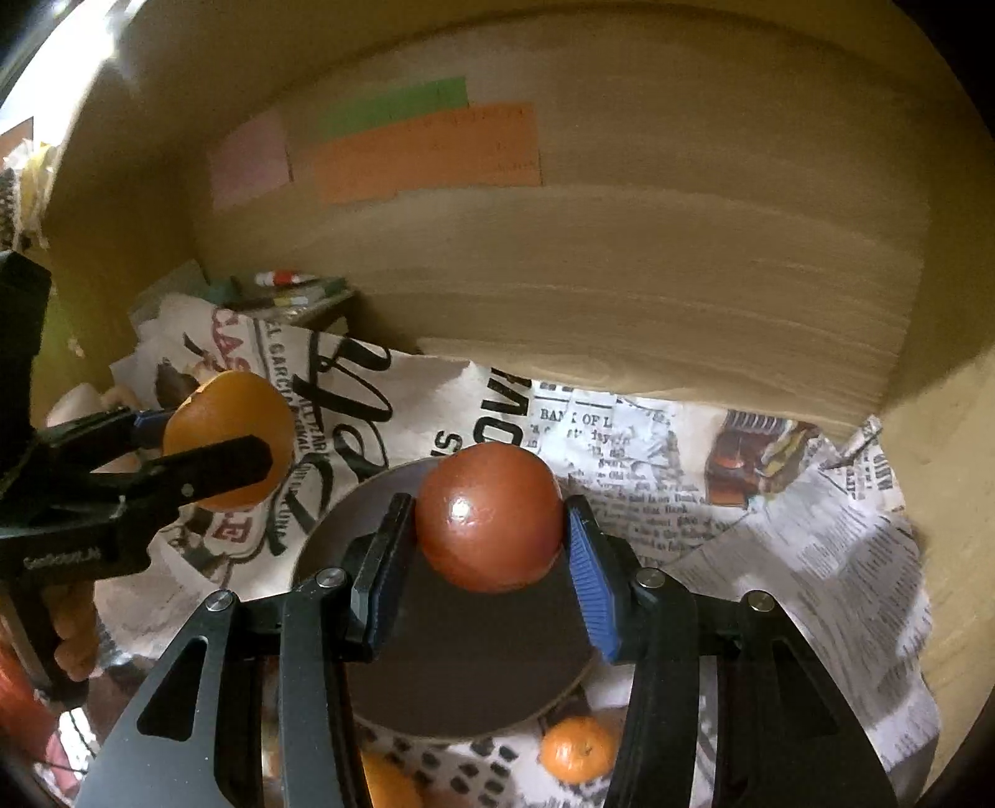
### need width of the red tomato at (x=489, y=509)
Best guess: 4.3 centimeters.

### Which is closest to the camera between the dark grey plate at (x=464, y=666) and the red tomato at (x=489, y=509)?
The red tomato, I think.

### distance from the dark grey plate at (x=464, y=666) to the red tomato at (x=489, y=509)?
Best guess: 13.3 centimeters.

